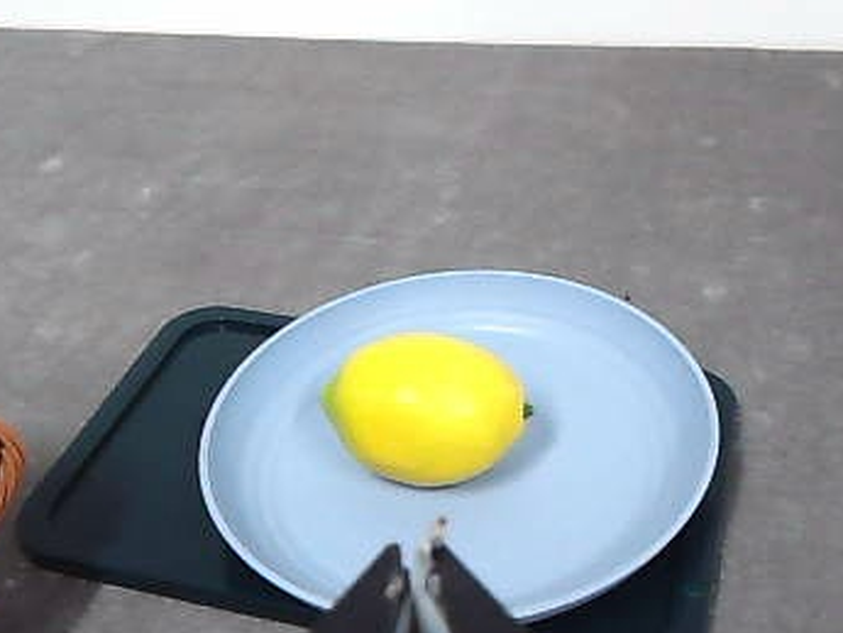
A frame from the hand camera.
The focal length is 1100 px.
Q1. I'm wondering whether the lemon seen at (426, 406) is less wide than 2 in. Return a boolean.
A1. False

